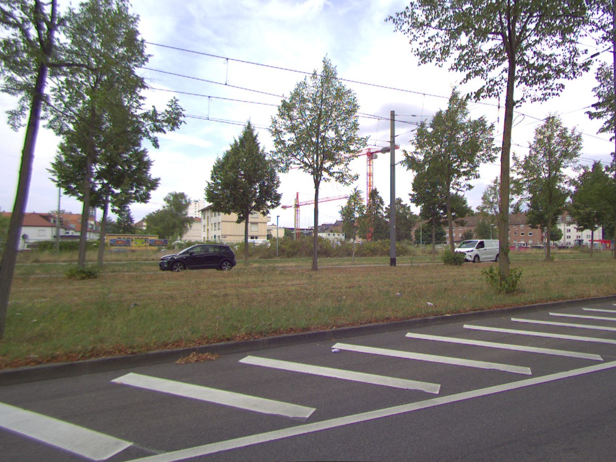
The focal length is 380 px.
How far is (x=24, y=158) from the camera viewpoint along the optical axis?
5250 mm

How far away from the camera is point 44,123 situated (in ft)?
53.5

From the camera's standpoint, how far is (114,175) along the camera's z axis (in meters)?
26.4

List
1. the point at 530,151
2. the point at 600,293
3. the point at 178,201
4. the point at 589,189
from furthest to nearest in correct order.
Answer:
the point at 178,201 → the point at 589,189 → the point at 530,151 → the point at 600,293

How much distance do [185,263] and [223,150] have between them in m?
11.9

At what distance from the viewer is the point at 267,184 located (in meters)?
30.9

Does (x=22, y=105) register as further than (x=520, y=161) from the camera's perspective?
No

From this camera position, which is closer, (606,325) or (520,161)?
(606,325)

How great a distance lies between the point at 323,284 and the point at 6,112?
1302cm

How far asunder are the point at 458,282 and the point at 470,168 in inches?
631

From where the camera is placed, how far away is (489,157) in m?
23.2

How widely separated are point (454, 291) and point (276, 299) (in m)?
4.74

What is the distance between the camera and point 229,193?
28.7m

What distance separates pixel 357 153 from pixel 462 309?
13693 mm

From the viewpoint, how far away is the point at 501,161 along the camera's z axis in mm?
9339

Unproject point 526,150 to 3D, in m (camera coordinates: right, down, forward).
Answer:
(17.92, -6.31, 29.86)

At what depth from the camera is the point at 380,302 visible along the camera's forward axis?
7279mm

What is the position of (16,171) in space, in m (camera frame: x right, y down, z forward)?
(-3.79, -0.74, 5.24)

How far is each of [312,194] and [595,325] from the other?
14389 millimetres

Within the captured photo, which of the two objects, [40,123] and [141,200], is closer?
[40,123]

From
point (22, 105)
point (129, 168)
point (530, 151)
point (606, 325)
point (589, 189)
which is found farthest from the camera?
point (589, 189)

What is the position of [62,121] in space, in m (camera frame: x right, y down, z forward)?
(-10.01, -4.29, 16.28)

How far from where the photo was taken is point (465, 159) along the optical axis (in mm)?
24559
